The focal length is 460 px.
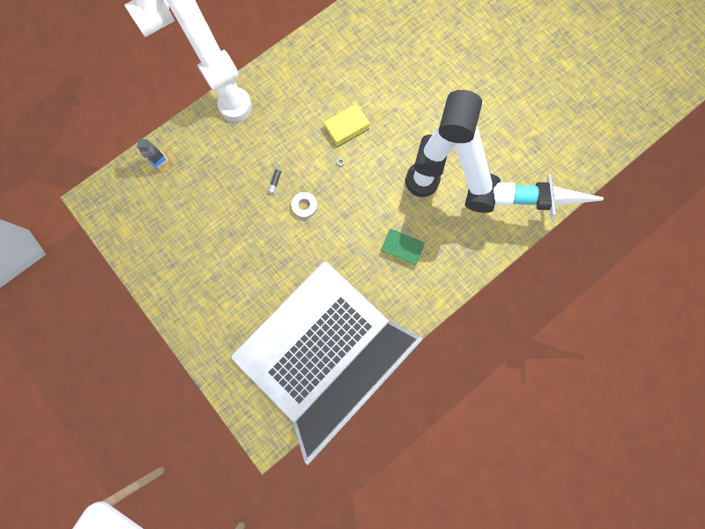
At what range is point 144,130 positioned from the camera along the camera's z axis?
206.9cm

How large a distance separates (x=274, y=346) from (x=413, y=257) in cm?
42.3

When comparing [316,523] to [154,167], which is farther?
[316,523]

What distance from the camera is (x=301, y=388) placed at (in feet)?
3.746

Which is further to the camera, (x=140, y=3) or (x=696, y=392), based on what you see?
(x=696, y=392)

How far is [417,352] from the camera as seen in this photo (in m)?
1.880

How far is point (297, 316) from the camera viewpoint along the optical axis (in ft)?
3.860

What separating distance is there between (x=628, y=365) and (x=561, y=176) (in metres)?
1.047

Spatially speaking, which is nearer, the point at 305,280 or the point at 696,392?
the point at 305,280

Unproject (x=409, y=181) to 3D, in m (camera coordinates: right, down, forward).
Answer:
(0.151, -0.222, 1.221)

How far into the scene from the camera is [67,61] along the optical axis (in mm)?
2137

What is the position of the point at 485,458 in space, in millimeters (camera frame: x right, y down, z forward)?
(521, 763, 1801)

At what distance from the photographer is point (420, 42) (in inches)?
52.68

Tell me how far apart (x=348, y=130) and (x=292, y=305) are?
496 mm

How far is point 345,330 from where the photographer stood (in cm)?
116.9

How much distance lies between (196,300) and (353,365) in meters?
0.444

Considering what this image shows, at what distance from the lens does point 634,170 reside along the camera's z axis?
2.026 metres
